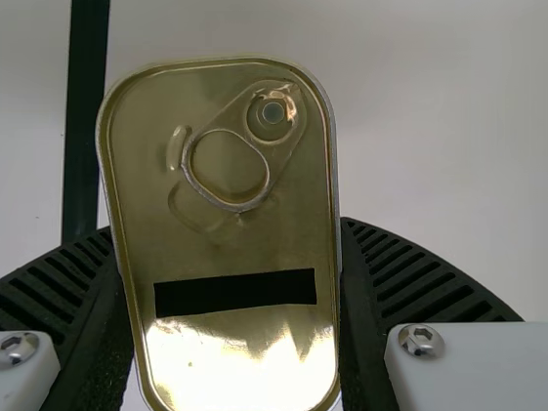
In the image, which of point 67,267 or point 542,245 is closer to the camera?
point 67,267

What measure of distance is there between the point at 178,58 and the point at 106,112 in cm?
12.0

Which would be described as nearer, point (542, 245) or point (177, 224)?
point (177, 224)

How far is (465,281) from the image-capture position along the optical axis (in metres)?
0.083

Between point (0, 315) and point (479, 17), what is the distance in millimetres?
248

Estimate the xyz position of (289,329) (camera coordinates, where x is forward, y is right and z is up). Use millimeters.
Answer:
(98, 4, -31)

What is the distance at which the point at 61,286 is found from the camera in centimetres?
8.4

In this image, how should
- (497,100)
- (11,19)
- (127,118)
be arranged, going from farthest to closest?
(497,100) > (11,19) > (127,118)

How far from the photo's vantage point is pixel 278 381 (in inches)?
3.91

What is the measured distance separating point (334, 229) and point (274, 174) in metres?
0.020

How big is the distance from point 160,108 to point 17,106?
14.7 centimetres

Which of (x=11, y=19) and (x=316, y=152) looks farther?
(x=11, y=19)

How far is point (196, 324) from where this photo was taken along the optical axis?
9.6 cm

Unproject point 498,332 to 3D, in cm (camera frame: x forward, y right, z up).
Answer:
(6.5, 3.8, -2.1)

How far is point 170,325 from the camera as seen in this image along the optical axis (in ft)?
0.315

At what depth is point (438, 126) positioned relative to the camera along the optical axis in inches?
8.48

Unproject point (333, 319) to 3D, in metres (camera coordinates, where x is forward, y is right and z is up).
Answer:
(0.098, 0.015, -0.029)

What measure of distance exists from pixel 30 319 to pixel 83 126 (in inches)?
5.67

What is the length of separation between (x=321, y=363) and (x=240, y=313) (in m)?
0.025

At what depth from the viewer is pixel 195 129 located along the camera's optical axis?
90 millimetres

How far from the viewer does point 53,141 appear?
0.636 feet

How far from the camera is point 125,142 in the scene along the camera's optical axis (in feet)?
0.293

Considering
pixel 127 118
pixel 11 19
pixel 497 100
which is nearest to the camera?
pixel 127 118
